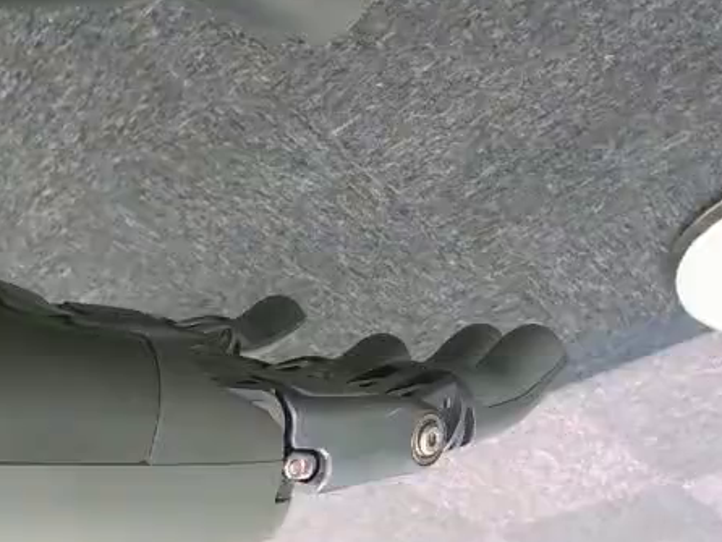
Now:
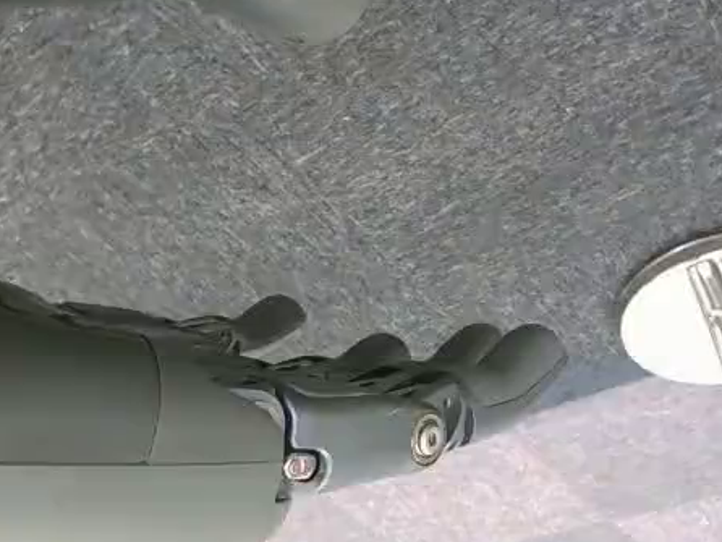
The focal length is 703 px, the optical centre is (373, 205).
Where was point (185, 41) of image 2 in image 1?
[211, 18]
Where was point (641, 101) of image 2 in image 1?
[684, 42]
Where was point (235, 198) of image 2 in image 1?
[274, 175]
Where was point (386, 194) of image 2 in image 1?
[424, 161]
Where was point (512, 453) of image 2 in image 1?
[571, 419]
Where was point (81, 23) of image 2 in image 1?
[108, 9]
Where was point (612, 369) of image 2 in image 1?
[670, 326]
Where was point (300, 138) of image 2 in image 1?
[334, 108]
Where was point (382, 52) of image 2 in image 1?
[411, 13]
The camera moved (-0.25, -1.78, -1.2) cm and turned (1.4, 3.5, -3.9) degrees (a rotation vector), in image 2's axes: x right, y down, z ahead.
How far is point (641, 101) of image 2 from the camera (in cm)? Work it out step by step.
Match in image 1: (684, 42)
Lens distortion: small
With the camera's turn undone = (684, 42) rotated by (-1.4, -3.5, 3.9) degrees = (642, 83)
Disparity in y = 83 - 101 = -18 px
Pixels from centre = 83 - 205 = -122 px
Depth = (focal length · move down - pixels from centre · move ahead) / disparity = (703 · (-1.78) - (-122) · (-1.2)) / (-18) = (-1251.34 - 146.4) / (-18) = -1397.74 / (-18) = 77.7 cm
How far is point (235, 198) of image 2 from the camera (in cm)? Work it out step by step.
Match in image 1: (274, 175)
Lens distortion: small
With the camera's turn undone = (274, 175) rotated by (-1.4, -3.5, 3.9) degrees = (232, 184)
Disparity in y = 184 - 198 = -14 px
Pixels from centre = 184 - 205 = -21 px
Depth = (focal length · move down - pixels from centre · move ahead) / disparity = (703 · (-1.78) - (-21) · (-1.2)) / (-14) = (-1251.34 - 25.2) / (-14) = -1276.54 / (-14) = 91.2 cm
